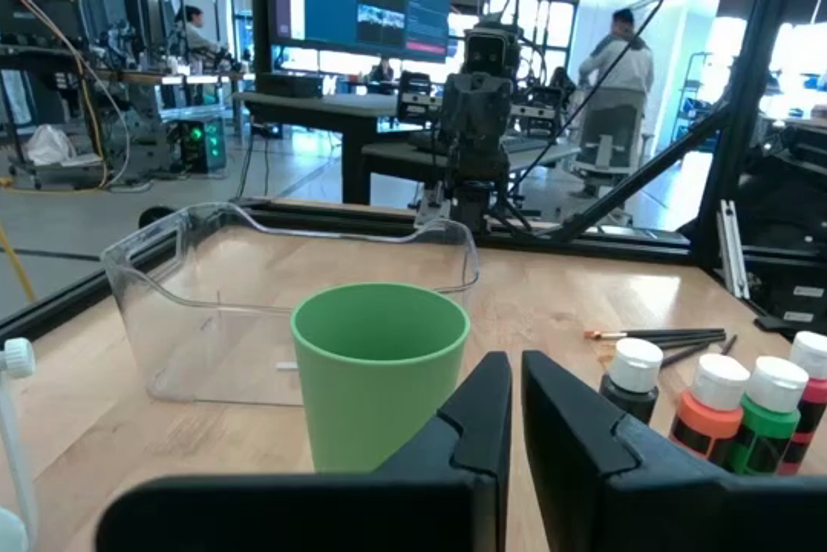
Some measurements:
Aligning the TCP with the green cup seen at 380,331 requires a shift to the left.
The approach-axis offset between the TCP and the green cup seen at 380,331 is 15 cm.
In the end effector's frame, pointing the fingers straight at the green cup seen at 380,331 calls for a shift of 6 cm left and 7 cm down.
